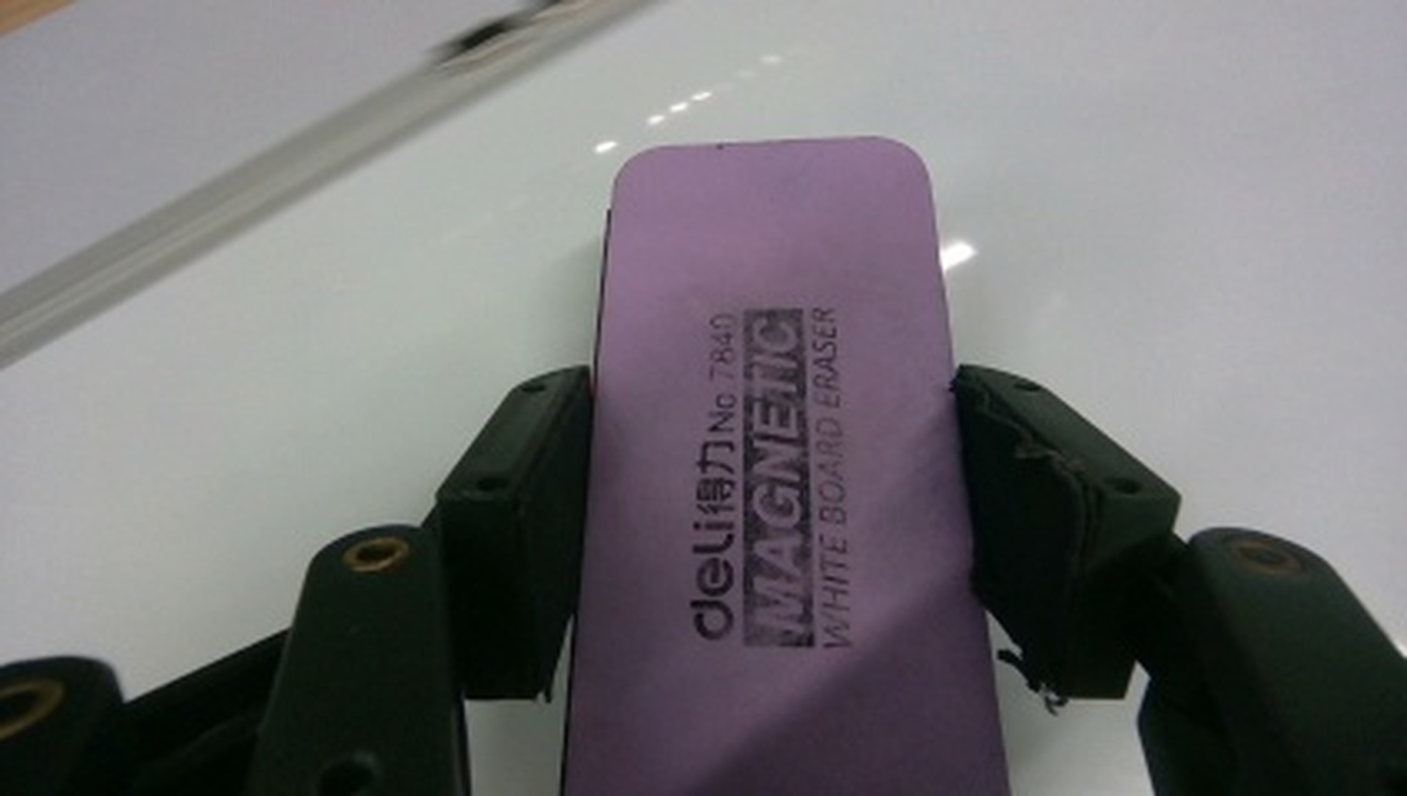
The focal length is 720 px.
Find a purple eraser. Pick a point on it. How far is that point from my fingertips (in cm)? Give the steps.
Where the fingertips would meet: at (765, 446), depth ≈ 11.4 cm
Purple eraser: at (784, 655), depth ≈ 7.8 cm
Ahead = object depth − fingertip depth = 7.8 − 11.4 = -3.6 cm
Right of the fingertips ≈ -0.1 cm
Down from the fingertips ≈ 2.0 cm
Distance = √(ahead² + right² + down²) = √((-3.6)² + (-0.1)² + 2.0²) = 4.1 cm
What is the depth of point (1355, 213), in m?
0.134
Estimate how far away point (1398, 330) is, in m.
0.125
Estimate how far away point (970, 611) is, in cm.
7.9
